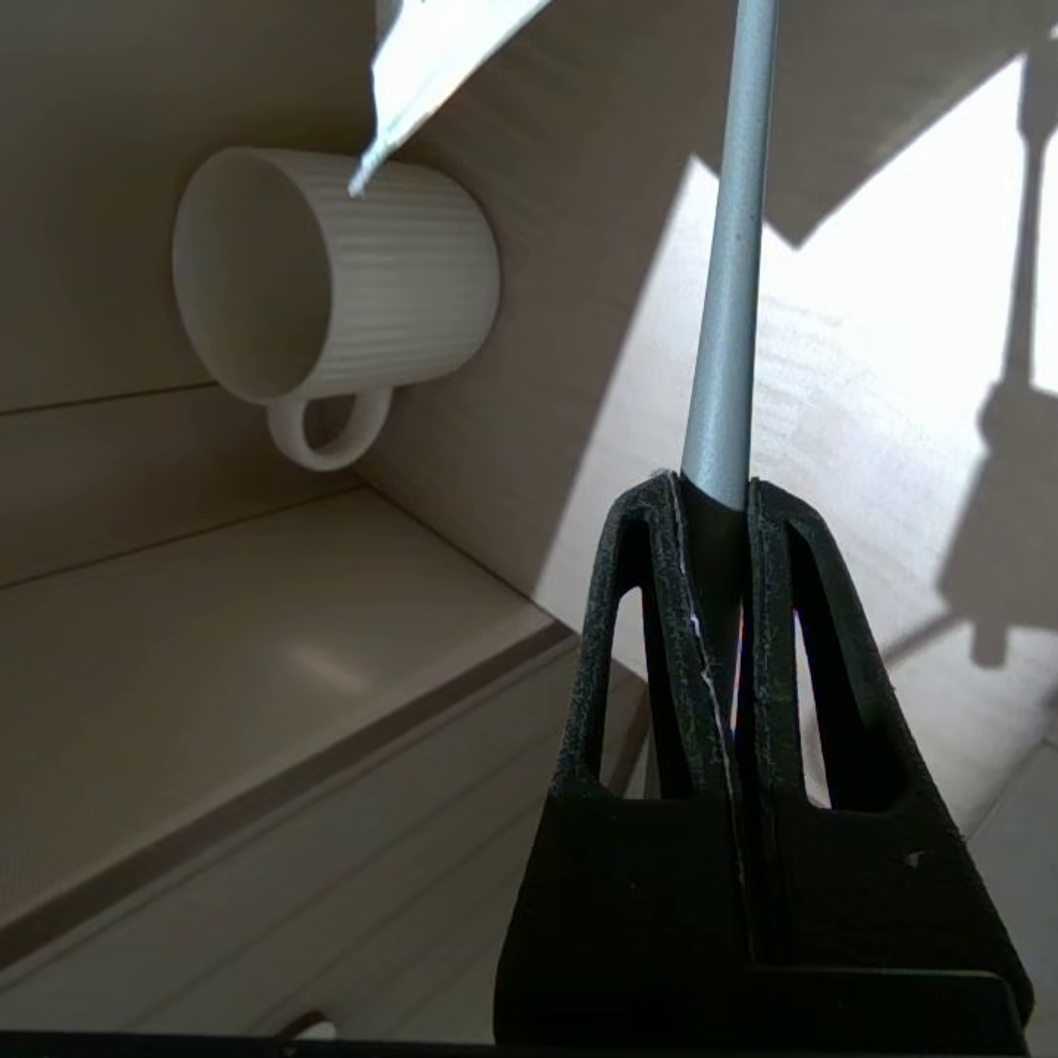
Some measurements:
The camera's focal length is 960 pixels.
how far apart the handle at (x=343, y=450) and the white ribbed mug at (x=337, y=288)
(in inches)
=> 3.9 in
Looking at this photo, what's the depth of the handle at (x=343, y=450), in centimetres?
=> 40.7 cm
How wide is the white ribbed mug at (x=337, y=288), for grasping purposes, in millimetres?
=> 116 mm
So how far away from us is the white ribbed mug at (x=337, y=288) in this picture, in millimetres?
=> 321 mm
